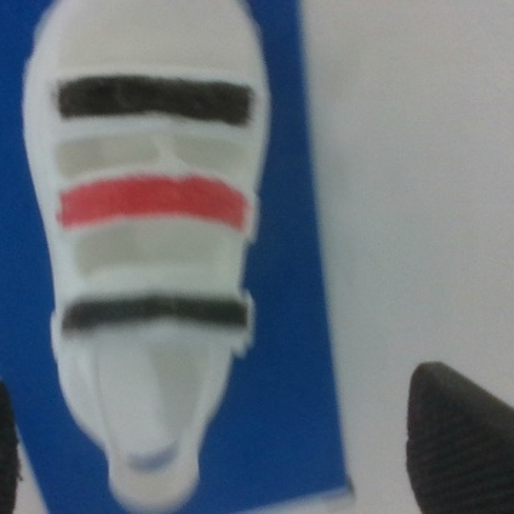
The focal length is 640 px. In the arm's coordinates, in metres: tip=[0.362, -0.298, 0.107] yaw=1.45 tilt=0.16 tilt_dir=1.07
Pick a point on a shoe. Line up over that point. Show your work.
Shoe: at (153, 227)
Going straight down, the gripper lands at: (209, 363)
Offset right in the image ≈ -0.009 m
Offset up in the image ≈ 0.033 m
Image right, in the arm's axes = (cos(yaw), sin(yaw)) = (cos(1.45), sin(1.45)) = (0.121, 0.993)
Image up, in the arm's axes = (-sin(yaw), cos(yaw)) = (-0.993, 0.121)
Move = offset right × image right + offset up × image up = -0.009 × (0.121, 0.993) + 0.033 × (-0.993, 0.121) = (-0.034, -0.005) m
New position = tip + move = (0.362, -0.298) + (-0.034, -0.005) = (0.328, -0.303) m
Length of the move = √((-0.034)² + (-0.005)²) = 0.034 m
Lined up to begin with (within 0.02 m)? 0.034 ≥ 0.02, so no
